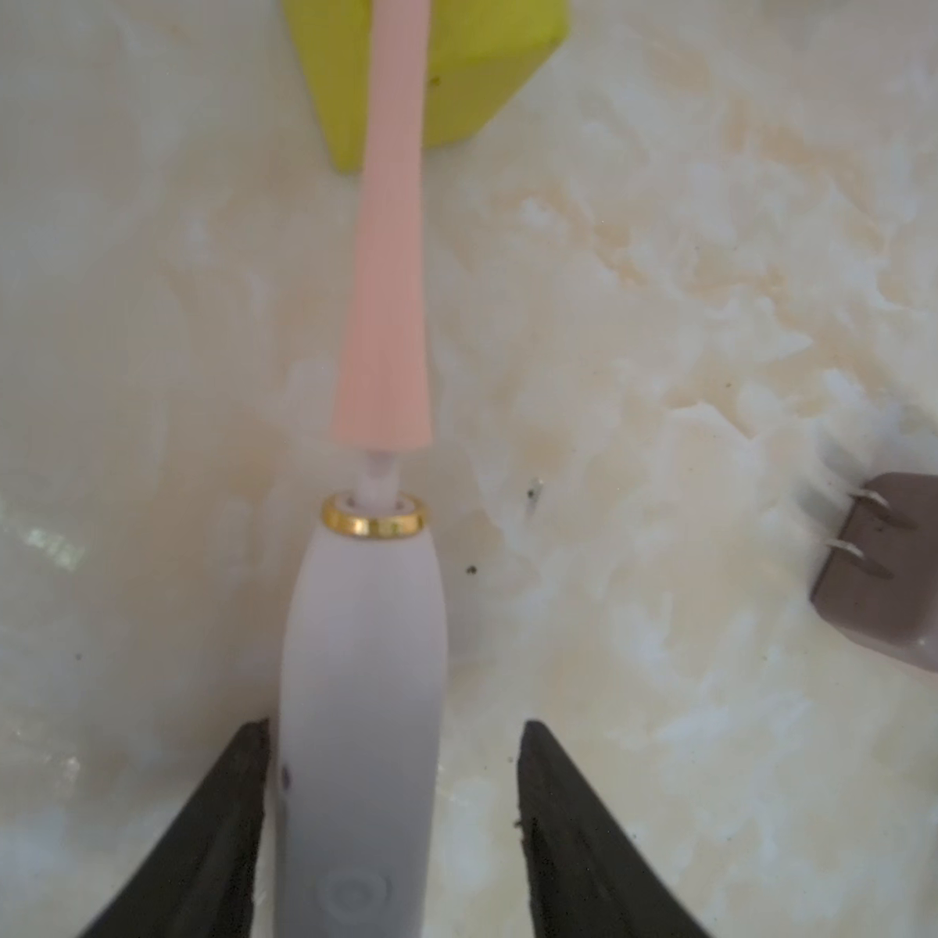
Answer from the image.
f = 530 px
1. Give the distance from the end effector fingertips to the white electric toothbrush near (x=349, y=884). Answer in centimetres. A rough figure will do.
2 centimetres
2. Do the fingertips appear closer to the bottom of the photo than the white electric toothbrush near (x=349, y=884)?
no
